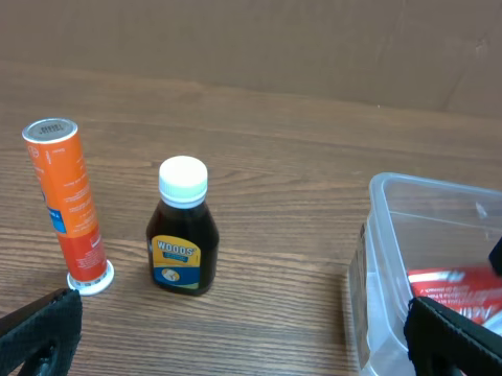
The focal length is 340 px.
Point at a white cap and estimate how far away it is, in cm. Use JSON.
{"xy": [182, 168], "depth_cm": 20.8}
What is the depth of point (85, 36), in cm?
54.3
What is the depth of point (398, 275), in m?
0.166
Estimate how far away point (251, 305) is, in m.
0.267
